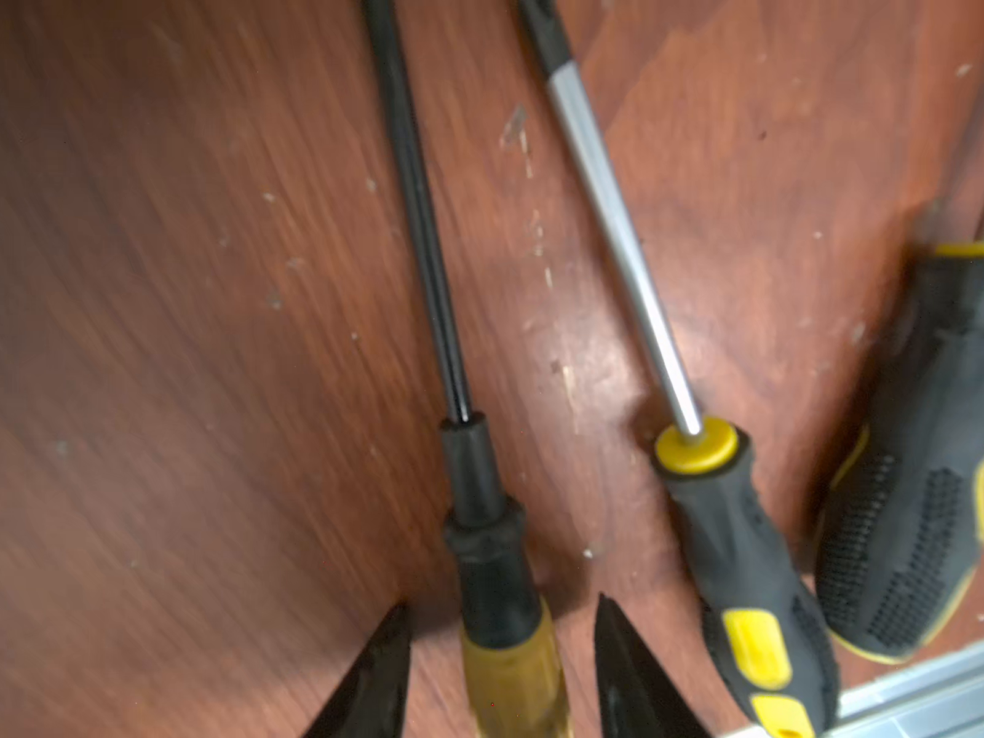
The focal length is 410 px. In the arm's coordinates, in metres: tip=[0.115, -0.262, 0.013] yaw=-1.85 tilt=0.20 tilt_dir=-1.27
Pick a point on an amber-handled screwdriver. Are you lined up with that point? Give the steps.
Amber-handled screwdriver: pixel (511, 678)
Where the gripper would land: (510, 607)
Offset right in the image ≈ -0.003 m
Offset up in the image ≈ 0.000 m
Image right, in the arm's axes = (cos(yaw), sin(yaw)) = (cos(-1.85), sin(-1.85)) = (-0.276, -0.961)
Image up, in the arm's axes = (-sin(yaw), cos(yaw)) = (0.961, -0.276)
Move = offset right × image right + offset up × image up = -0.003 × (-0.276, -0.961) + 0.000 × (0.961, -0.276) = (0.001, 0.003) m
Target = tip + move = (0.115, -0.262) + (0.001, 0.003) = (0.116, -0.259) m
Distance to move = √(0.001² + 0.003²) = 0.003 m
Lined up (within 0.02 m)? 0.003 < 0.02, so yes
